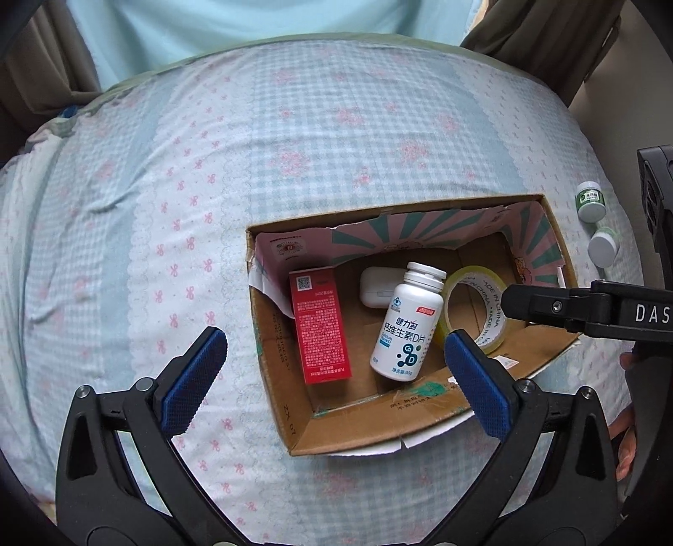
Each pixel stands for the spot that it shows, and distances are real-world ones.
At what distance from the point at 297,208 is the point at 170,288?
0.595 feet

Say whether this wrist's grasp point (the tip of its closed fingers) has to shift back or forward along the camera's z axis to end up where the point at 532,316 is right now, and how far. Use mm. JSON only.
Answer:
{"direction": "back", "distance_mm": 30}

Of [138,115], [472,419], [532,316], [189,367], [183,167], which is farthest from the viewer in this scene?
[138,115]

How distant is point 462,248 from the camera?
11.58 inches

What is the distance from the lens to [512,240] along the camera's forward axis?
11.21 inches

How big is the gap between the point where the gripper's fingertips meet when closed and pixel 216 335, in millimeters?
60

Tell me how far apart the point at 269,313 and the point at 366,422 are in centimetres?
11.7

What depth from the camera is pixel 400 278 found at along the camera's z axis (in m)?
0.27

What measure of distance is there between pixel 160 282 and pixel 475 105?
1.971 ft

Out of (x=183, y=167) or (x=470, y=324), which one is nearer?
(x=470, y=324)

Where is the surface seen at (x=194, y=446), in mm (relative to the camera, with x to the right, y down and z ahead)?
(-163, 219, 204)

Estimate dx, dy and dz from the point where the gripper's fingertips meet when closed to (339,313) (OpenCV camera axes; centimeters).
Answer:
(0.3, 1.5, 9.5)

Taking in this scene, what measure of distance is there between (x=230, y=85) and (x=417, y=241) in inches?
16.48

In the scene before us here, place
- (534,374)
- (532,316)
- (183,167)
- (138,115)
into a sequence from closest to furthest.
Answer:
(532,316) → (534,374) → (183,167) → (138,115)

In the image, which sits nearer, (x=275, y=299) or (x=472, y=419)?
(x=275, y=299)

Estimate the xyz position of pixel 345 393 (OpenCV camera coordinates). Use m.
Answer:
(0.010, 0.139, 0.238)

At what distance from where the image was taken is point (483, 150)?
13.87 inches

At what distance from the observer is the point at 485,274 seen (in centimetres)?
24.8

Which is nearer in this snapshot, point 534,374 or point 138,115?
point 534,374

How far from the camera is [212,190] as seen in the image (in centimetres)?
30.1

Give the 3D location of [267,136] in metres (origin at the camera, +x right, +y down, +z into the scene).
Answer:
(-0.097, -0.171, 0.329)

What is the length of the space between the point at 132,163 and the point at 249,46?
351 millimetres

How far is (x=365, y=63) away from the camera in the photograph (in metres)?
0.40

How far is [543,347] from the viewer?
18.8cm

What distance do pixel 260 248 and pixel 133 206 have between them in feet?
0.86

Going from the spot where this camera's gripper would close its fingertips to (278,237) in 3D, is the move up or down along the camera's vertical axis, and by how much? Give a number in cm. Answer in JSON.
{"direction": "up", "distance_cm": 5.0}

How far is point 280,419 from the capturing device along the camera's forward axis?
0.479ft
